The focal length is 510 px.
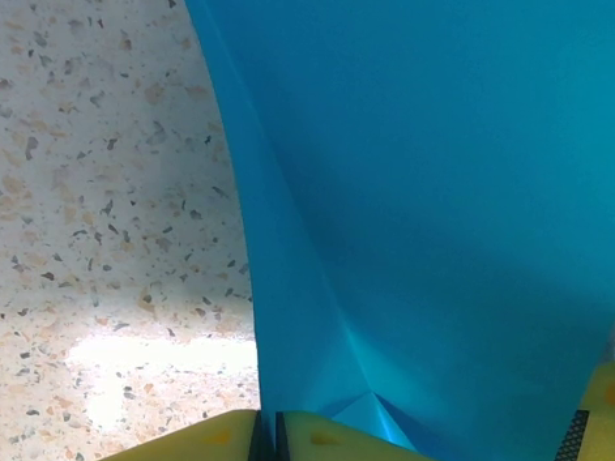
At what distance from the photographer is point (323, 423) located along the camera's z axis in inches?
3.18

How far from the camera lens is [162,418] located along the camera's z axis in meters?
0.126

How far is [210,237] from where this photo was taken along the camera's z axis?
0.385 ft

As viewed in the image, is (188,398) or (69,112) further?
(188,398)

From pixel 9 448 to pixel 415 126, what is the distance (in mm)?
126

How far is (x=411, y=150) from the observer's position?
0.363 ft

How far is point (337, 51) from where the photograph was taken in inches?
4.09

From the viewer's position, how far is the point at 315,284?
114 mm

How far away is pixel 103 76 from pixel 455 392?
111 mm

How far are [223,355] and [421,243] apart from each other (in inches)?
2.16

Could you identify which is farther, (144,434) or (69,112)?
(144,434)

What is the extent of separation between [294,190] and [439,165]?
0.032 m

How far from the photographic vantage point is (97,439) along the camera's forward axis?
0.408ft

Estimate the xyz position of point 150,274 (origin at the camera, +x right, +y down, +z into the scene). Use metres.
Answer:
(-0.037, 0.010, 0.117)

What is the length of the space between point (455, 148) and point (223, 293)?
6.2 centimetres

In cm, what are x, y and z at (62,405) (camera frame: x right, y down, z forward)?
(-6.1, 4.4, 12.1)

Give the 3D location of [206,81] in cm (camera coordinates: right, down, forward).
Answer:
(-2.2, -3.2, 10.9)

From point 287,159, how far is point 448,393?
7.1 cm

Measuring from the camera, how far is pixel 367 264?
4.60 inches

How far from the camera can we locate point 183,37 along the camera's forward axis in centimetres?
10.6

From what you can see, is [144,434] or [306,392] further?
[144,434]
